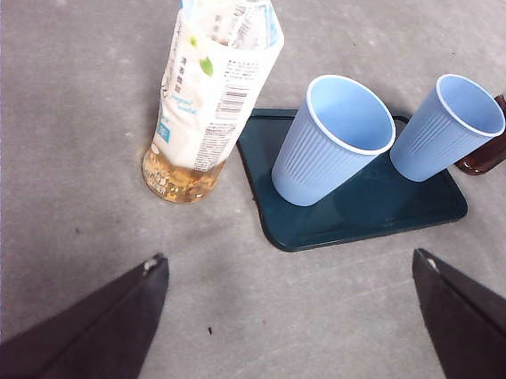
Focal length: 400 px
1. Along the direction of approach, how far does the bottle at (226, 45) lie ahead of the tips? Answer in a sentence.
The bottle at (226, 45) is 138 mm ahead.
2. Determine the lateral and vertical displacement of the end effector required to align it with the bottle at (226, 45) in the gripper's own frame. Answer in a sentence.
It needs 38 mm to the left and 54 mm up.
